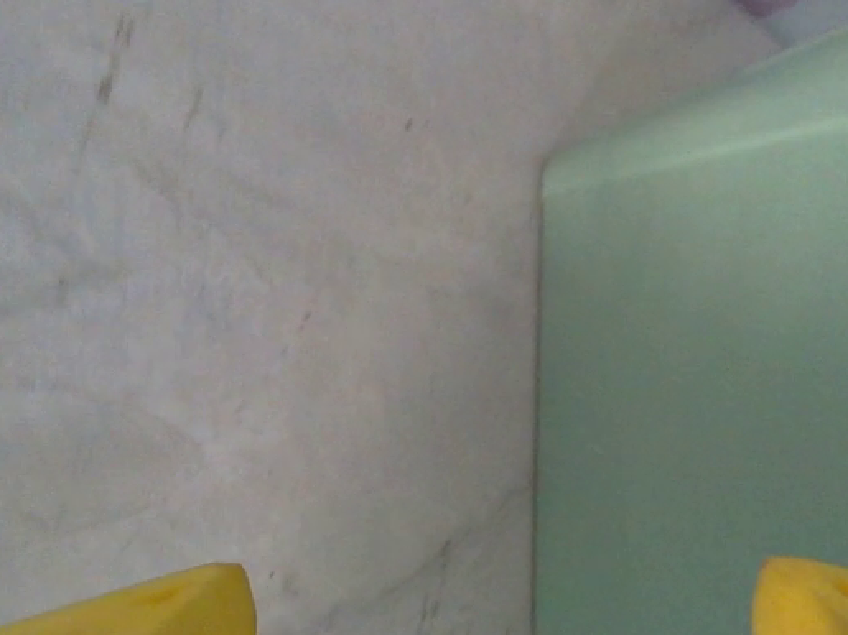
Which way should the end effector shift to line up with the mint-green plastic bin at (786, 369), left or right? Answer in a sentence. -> The mint-green plastic bin at (786, 369) is positioned to the gripper's right.
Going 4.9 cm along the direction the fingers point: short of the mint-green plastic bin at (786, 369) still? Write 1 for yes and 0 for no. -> 1
